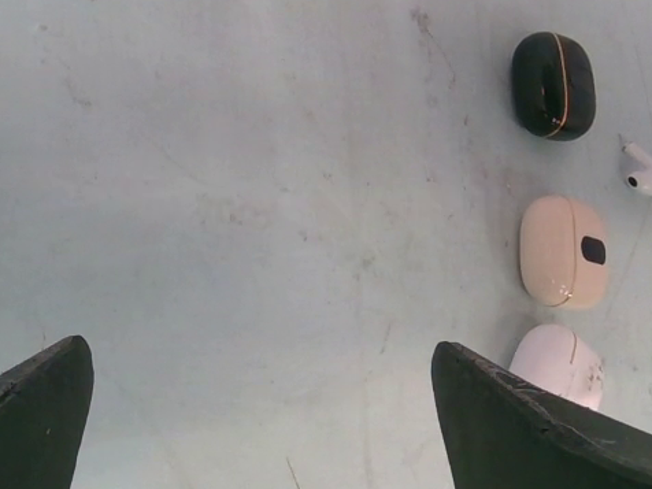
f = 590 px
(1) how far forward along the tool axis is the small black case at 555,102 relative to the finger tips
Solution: 16.6 cm in the pointing direction.
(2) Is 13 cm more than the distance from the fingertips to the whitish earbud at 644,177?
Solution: Nope.
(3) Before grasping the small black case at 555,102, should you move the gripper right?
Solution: Yep.
